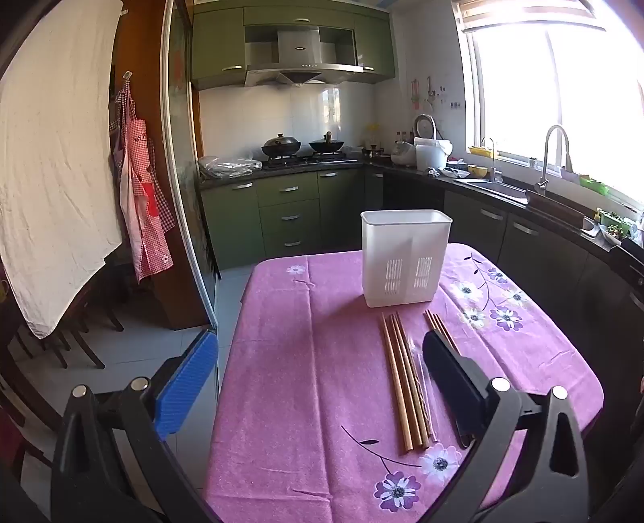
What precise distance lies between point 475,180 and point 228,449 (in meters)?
1.571

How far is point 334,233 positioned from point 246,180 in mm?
840

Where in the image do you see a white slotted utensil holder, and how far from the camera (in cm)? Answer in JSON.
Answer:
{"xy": [404, 257], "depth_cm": 37.5}

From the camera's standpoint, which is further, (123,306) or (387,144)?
(387,144)

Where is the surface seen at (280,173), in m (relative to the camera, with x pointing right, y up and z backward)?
(-0.281, 0.655, -1.712)

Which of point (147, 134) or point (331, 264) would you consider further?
point (147, 134)

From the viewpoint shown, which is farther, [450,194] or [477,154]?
[477,154]

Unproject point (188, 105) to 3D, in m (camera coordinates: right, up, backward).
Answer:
(-0.978, 1.183, -1.376)

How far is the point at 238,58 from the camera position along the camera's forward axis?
132.0 centimetres

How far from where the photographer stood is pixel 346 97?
206.3 cm

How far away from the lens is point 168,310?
1.311m

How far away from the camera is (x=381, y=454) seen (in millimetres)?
201

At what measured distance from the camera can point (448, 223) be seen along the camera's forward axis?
34.6 cm

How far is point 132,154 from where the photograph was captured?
2.700 ft

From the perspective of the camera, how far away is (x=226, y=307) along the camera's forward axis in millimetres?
1595

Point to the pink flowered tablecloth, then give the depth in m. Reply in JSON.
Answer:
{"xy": [306, 362], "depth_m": 0.331}

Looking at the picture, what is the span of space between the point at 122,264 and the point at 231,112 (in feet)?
5.250

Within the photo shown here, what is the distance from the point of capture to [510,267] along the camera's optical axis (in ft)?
2.718

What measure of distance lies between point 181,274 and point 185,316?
0.324 metres
